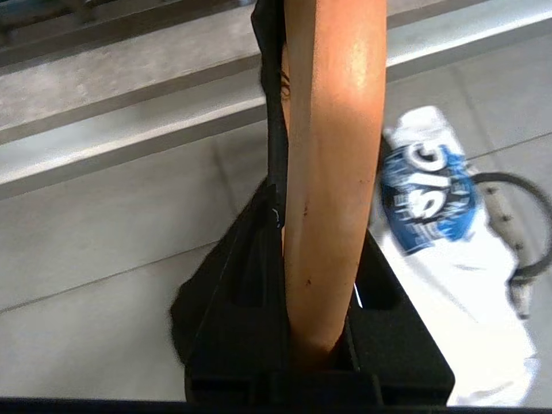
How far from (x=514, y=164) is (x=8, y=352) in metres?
1.221

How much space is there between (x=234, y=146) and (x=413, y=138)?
1.632 feet

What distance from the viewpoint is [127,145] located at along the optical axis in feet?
2.649

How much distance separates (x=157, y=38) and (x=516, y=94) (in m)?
0.866

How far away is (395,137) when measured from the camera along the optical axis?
506 mm

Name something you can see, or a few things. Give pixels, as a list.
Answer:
- wooden hanger [334,114]

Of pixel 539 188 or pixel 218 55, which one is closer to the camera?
pixel 218 55

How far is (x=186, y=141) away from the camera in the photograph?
0.871 metres

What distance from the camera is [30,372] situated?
30.61 inches

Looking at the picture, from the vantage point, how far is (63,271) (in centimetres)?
82.3

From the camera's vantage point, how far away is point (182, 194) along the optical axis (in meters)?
0.874

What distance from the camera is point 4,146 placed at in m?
0.626

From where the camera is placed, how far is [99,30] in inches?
23.33

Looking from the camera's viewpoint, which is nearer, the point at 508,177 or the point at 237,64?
the point at 237,64

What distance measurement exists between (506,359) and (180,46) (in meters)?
0.657

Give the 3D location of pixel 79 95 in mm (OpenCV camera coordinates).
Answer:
(-330, -187, 621)

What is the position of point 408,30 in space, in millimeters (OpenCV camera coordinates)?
(278, -372, 804)

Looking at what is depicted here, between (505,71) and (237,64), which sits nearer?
(237,64)
